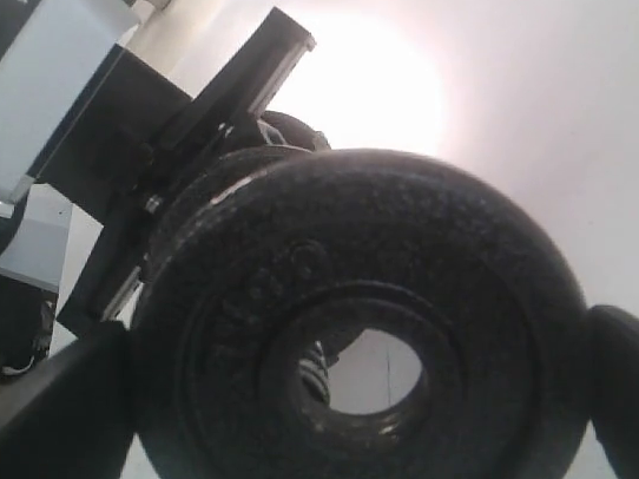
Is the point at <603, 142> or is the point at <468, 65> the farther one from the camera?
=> The point at <468, 65>
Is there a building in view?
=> No
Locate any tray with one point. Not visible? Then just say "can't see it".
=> can't see it
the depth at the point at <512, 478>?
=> 9.9 cm
